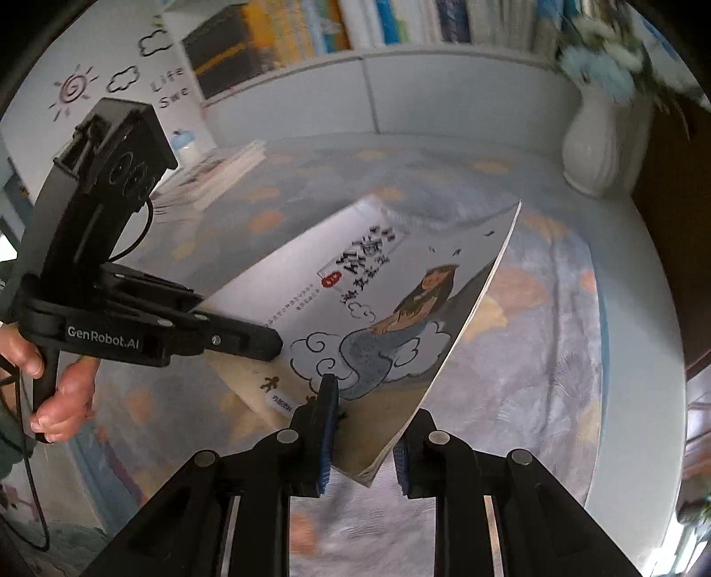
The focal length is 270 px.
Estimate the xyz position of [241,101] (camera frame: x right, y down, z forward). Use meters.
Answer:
(-0.290, -0.520, 0.489)

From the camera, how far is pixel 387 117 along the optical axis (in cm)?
44.0

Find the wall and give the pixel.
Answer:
(102, 84)

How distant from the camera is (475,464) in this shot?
0.062 meters

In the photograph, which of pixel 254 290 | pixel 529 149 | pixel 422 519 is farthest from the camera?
pixel 529 149

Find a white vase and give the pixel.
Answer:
(591, 147)

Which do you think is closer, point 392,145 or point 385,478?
point 385,478

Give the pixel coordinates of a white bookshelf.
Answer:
(444,66)

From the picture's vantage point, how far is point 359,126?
0.479 m

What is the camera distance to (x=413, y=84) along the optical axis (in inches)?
14.05

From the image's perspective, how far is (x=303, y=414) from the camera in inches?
3.72

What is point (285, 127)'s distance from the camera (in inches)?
20.98

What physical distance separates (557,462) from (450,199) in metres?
0.299

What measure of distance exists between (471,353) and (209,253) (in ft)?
1.155

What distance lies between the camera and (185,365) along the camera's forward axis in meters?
0.199

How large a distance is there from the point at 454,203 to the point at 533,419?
258 mm

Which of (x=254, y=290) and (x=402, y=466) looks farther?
(x=254, y=290)

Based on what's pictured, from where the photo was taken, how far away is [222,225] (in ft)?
1.241

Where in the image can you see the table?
(640, 310)

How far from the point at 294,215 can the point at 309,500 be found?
329mm

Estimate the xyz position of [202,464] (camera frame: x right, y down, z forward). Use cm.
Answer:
(-4.4, 4.4, 6.0)
